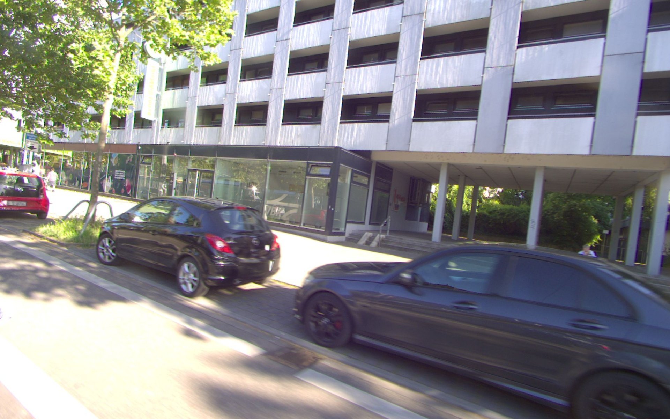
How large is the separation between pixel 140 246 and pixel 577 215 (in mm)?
30967

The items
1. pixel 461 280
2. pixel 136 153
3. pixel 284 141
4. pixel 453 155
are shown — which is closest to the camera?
pixel 461 280

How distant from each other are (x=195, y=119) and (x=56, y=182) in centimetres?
1255

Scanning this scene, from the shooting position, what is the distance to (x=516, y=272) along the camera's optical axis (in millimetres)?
3270

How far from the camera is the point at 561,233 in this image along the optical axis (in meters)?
26.7

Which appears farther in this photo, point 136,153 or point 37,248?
point 136,153

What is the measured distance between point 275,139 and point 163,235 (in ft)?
50.6

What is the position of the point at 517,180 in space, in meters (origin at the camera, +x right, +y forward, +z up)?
(10.11, 19.26, 2.06)

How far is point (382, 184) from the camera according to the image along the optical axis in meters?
19.9

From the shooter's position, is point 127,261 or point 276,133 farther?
point 276,133

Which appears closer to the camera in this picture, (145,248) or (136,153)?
(145,248)

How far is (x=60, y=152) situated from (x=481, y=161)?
41.6 meters

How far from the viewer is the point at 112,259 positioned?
21.2 feet

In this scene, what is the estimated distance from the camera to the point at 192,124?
2436 centimetres

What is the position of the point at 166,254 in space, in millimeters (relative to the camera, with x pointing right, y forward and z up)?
(-2696, 5465, -546)

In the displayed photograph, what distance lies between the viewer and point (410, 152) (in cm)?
1743

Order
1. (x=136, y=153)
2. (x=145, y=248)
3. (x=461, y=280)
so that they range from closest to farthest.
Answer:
1. (x=461, y=280)
2. (x=145, y=248)
3. (x=136, y=153)

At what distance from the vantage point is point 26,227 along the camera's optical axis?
381 inches

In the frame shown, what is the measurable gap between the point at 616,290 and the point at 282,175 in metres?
20.6

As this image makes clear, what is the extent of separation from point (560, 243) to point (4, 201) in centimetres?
3184

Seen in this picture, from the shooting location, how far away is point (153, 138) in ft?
88.1

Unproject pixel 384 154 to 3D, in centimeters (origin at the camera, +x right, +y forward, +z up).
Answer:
(251, 1817, 327)

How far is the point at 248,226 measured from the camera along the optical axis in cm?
575
